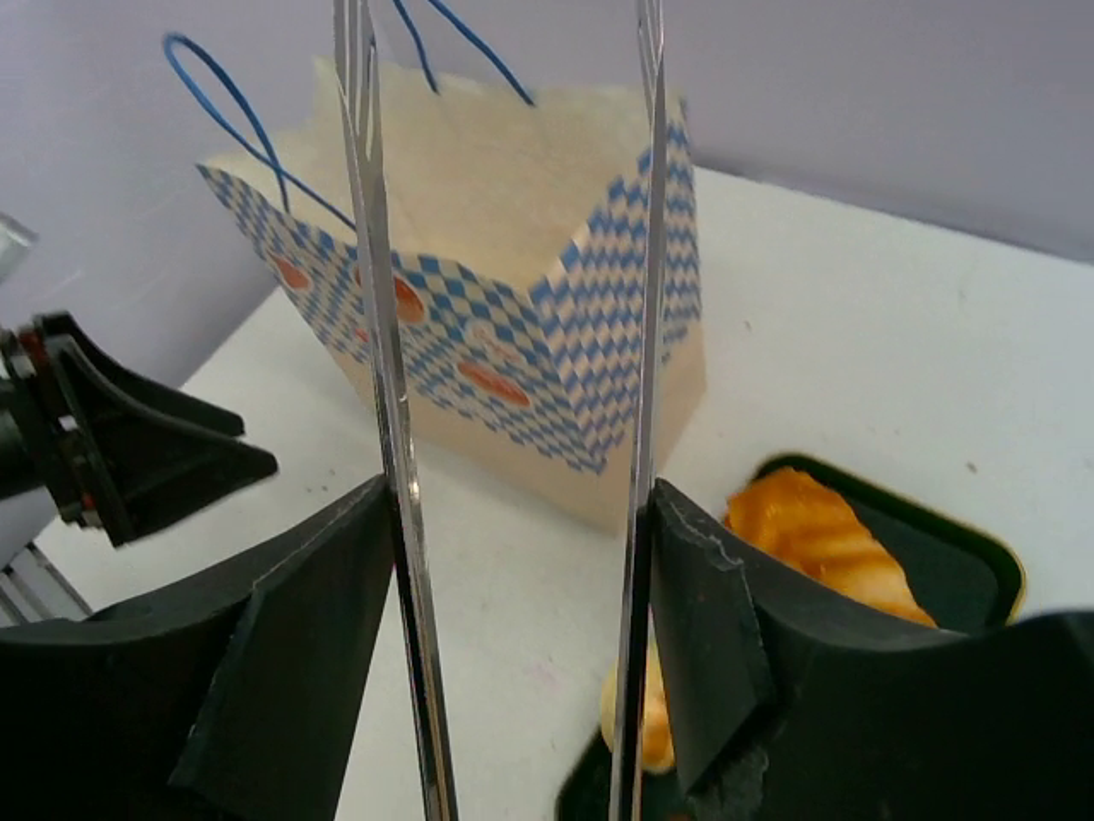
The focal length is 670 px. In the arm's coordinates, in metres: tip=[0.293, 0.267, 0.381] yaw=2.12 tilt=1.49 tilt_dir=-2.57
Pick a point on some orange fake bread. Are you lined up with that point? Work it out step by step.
Orange fake bread: pixel (658, 756)
Where the gripper would land, going straight down: (674, 747)
Gap right in the image ≈ -0.004 m
Gap up in the image ≈ -0.014 m
Image right, in the arm's axes = (cos(yaw), sin(yaw)) = (cos(2.12), sin(2.12)) = (-0.522, 0.853)
Image up, in the arm's axes = (-sin(yaw), cos(yaw)) = (-0.853, -0.522)
Move = gap right × image right + gap up × image up = -0.004 × (-0.522, 0.853) + (-0.014) × (-0.853, -0.522) = (0.014, 0.004) m
Target = tip + move = (0.293, 0.267) + (0.014, 0.004) = (0.307, 0.271) m
Distance to move = √(0.014² + 0.004²) = 0.015 m
Lined up (within 0.02 m)? 0.015 < 0.02, so yes
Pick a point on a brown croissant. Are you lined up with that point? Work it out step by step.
Brown croissant: pixel (783, 513)
Where the gripper would land, going straight down: (674, 747)
Gap right in the image ≈ 0.089 m
Gap up in the image ≈ 0.121 m
Image right, in the arm's axes = (cos(yaw), sin(yaw)) = (cos(2.12), sin(2.12)) = (-0.522, 0.853)
Image up, in the arm's axes = (-sin(yaw), cos(yaw)) = (-0.853, -0.522)
Move = gap right × image right + gap up × image up = 0.089 × (-0.522, 0.853) + 0.121 × (-0.853, -0.522) = (-0.150, 0.013) m
Target = tip + move = (0.293, 0.267) + (-0.150, 0.013) = (0.143, 0.280) m
Distance to move = √((-0.150)² + 0.013²) = 0.151 m
Lined up (within 0.02 m)? 0.151 ≥ 0.02, so no
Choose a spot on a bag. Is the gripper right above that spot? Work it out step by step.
Bag: pixel (515, 197)
Where the gripper would land, going straight down: (674, 747)
Gap right in the image ≈ -0.045 m
Gap up in the image ≈ 0.271 m
Image right, in the arm's axes = (cos(yaw), sin(yaw)) = (cos(2.12), sin(2.12)) = (-0.522, 0.853)
Image up, in the arm's axes = (-sin(yaw), cos(yaw)) = (-0.853, -0.522)
Move = gap right × image right + gap up × image up = -0.045 × (-0.522, 0.853) + 0.271 × (-0.853, -0.522) = (-0.208, -0.180) m
Target = tip + move = (0.293, 0.267) + (-0.208, -0.180) = (0.085, 0.087) m
Distance to move = √((-0.208)² + (-0.180)²) = 0.275 m
Lined up (within 0.02 m)? 0.275 ≥ 0.02, so no
